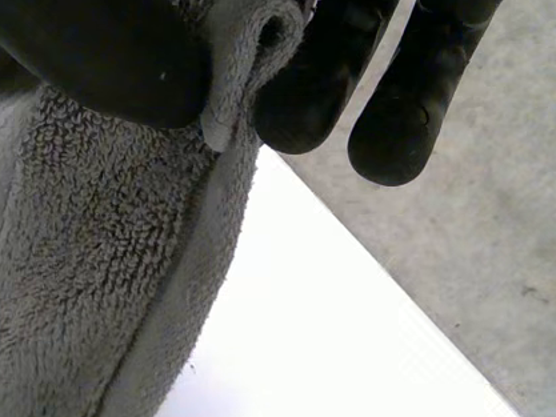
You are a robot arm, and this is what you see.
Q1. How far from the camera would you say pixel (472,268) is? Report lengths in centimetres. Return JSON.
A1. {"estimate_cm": 62.2}

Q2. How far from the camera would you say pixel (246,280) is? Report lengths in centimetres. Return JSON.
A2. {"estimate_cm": 47.0}

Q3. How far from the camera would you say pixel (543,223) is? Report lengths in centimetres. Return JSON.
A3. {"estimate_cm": 58.0}

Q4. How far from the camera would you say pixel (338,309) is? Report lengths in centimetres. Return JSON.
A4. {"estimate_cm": 53.3}

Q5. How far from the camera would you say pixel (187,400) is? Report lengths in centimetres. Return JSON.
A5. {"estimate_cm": 34.2}

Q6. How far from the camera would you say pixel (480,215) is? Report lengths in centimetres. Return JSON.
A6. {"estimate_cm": 60.7}

